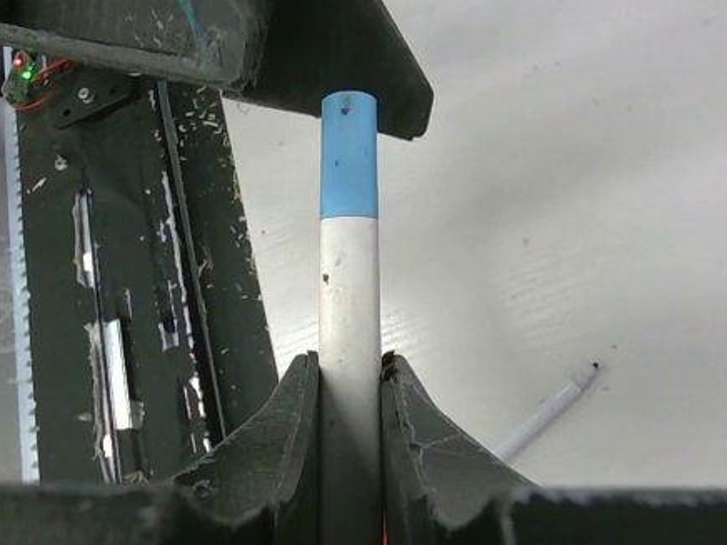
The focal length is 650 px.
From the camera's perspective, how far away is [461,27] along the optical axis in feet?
1.303

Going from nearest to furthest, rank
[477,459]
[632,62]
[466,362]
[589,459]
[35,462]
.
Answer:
1. [477,459]
2. [589,459]
3. [466,362]
4. [632,62]
5. [35,462]

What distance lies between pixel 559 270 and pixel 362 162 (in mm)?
214

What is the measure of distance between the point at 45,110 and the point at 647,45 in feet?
1.332

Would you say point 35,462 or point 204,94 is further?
point 204,94

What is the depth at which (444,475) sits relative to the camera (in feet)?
0.261

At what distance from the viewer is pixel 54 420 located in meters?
0.388

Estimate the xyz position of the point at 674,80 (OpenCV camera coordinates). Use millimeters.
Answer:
(164, -101, 344)

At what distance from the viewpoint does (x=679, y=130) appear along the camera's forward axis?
33.5cm

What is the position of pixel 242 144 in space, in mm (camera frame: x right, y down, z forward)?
(-77, -82, 418)

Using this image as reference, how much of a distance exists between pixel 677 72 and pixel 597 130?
0.052m

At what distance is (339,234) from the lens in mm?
137

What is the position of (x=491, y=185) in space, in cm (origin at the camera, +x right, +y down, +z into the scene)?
(6.9, -4.7, 35.7)

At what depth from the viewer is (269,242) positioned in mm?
389

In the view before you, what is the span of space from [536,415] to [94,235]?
0.985 feet

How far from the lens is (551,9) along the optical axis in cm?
38.2

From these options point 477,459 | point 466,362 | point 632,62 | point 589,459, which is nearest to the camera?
point 477,459

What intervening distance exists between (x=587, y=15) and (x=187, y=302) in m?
0.286

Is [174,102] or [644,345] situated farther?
[174,102]

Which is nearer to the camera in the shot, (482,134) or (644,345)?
(644,345)

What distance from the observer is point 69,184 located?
0.447m

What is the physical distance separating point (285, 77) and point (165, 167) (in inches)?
10.58

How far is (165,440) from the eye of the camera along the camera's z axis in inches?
14.39
